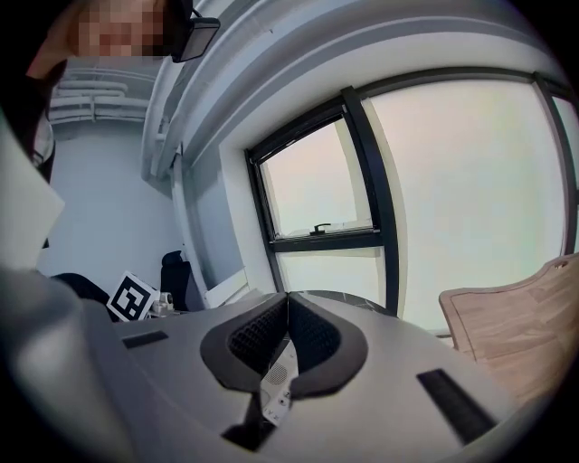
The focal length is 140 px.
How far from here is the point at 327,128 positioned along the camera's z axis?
0.78 meters

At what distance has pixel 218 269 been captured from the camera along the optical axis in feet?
4.21

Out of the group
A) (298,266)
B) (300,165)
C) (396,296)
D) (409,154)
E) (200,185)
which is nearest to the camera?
(409,154)

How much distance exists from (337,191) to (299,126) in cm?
52.5

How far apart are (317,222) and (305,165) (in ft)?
1.39

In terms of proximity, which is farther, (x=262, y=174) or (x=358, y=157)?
(x=262, y=174)

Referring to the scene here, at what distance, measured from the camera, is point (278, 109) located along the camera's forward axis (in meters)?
0.70

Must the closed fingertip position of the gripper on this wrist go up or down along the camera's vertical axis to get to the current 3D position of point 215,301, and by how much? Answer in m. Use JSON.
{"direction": "down", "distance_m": 0.324}

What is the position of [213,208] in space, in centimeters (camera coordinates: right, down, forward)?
(-67.4, -17.7, 110.6)

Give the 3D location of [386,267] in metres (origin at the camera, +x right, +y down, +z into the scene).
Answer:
(0.539, 0.217, 0.660)

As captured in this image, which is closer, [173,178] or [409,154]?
[409,154]

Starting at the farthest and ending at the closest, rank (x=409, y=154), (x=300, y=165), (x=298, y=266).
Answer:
(x=298, y=266) > (x=300, y=165) > (x=409, y=154)

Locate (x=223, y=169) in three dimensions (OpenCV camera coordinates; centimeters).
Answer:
(-51.2, -44.8, 93.0)

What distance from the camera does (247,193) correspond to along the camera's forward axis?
1100 millimetres

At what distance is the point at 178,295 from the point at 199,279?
265 mm

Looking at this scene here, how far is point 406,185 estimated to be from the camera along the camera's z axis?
1.992ft

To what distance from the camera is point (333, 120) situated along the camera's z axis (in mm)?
701

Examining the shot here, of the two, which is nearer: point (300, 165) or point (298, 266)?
point (300, 165)

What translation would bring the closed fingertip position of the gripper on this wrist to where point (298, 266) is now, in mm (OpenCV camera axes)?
(78, 264, 1013)

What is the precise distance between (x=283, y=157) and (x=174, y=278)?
1581mm

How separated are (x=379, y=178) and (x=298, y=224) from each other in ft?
2.12

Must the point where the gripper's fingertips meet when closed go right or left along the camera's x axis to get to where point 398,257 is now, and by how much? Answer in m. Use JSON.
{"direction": "right", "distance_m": 0.589}

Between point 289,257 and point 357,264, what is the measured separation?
1.800ft

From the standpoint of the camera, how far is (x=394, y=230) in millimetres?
609

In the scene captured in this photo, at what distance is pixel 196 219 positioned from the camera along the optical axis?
1.42 meters

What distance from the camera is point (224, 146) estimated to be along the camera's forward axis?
954mm

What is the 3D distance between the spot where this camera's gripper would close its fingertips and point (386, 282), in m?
0.84
